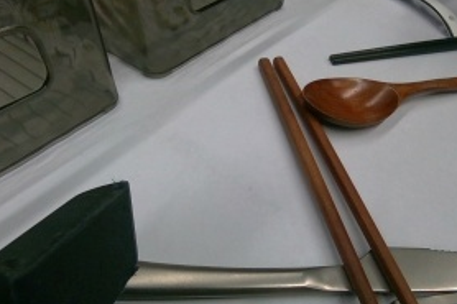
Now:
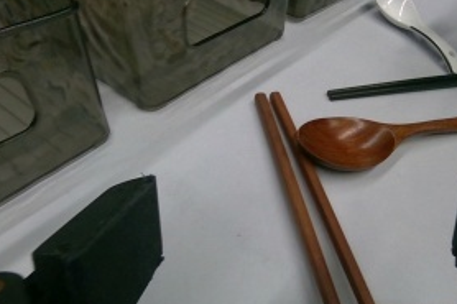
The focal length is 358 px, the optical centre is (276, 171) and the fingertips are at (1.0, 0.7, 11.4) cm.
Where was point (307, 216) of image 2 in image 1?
[316, 169]
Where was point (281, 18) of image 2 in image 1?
out of view
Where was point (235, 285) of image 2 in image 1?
[249, 231]
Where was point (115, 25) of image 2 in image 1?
out of view
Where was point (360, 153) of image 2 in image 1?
[365, 111]
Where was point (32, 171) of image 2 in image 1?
[45, 134]
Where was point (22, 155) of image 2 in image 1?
[32, 118]
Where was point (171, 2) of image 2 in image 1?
out of view
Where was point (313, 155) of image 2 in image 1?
[319, 111]
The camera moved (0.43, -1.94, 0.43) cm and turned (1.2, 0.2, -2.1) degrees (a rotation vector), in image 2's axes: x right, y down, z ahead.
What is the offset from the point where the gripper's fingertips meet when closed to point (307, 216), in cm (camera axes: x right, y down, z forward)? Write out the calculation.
Match in image 1: (316, 169)
Lens distortion: small
Without the rotation = (316, 169) rotated by (-1.2, -0.2, 2.1) degrees = (315, 178)
Parallax in y = 178 - 216 = -38 px
Pixels from centre = 178 - 171 = 7 px
Depth = (focal length × move down - pixels from centre × move ahead) / parallax = (358 × (-1.94) - 7 × 0.43) / (-38) = (-694.52 - 3.01) / (-38) = -697.53 / (-38) = 18.4 cm
Right of the camera = (x - centre x) × depth / focal length = (307 - 276) × 18.4 / 358 = 1.6 cm
Down from the camera = (y - centre y) × depth / focal length = (216 - 171) × 18.4 / 358 = 2.3 cm
From the fingertips = (right, down, depth) - fingertips = (1.6, 2.3, 18.4) - (1.0, 0.7, 11.4) = (0.6, 1.6, 7.0) cm
Between the fingers? no
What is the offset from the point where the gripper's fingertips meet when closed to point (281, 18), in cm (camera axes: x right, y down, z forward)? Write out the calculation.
Match in image 1: out of view, so can't triangulate
Depth ≈ 29.2 cm
Right of the camera = (x - centre x) × depth / focal length = (281 - 276) × 29.2 / 358 = 0.4 cm
Down from the camera = (y - centre y) × depth / focal length = (18 - 171) × 29.2 / 358 = -12.5 cm
From the fingertips = (right, down, depth) - fingertips = (0.4, -12.5, 29.2) - (1.0, 0.7, 11.4) = (-0.6, -13.2, 17.8) cm
Between the fingers? no
